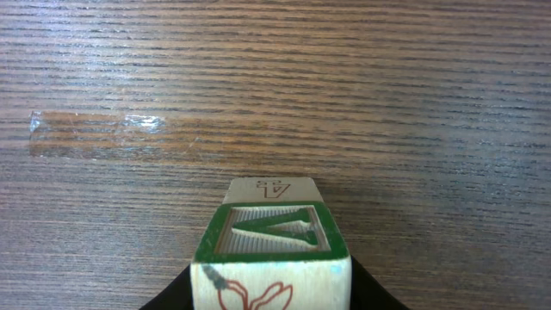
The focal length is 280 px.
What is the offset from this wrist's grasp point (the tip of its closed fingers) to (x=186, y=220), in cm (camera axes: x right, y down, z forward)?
(-3.6, -0.7, 1.9)

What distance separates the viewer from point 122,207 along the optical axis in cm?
11.3

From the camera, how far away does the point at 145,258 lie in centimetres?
11.8

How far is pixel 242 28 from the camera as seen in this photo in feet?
0.32

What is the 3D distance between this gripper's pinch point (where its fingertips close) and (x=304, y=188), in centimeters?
2.5

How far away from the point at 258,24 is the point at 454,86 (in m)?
0.07

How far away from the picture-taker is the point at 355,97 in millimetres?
104

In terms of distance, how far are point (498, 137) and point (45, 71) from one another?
17.3 centimetres

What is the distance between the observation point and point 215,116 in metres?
0.10

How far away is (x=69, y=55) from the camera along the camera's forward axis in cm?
10.1

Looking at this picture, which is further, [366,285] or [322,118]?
[322,118]

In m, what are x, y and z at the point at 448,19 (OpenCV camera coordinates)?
(0.061, -0.048, 0.097)

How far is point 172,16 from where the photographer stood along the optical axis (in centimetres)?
9.8

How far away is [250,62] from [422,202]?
87mm

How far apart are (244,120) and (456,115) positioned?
8.0 centimetres

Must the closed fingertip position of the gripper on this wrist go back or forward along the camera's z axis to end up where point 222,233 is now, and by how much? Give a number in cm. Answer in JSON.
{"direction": "back", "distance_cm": 2.5}

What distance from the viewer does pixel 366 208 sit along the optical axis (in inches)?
4.42

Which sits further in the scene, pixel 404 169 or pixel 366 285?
pixel 404 169

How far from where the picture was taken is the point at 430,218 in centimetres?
11.3

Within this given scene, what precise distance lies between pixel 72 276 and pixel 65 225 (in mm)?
24

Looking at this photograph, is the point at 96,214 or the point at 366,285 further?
the point at 96,214

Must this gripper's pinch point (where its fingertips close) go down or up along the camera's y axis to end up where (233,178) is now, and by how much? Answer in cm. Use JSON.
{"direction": "up", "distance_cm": 2.5}

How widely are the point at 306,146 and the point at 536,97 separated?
0.09 meters

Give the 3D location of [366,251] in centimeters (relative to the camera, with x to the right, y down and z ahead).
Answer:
(3.8, 4.0, 11.6)

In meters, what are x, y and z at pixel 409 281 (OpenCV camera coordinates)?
(0.057, 0.054, 0.119)
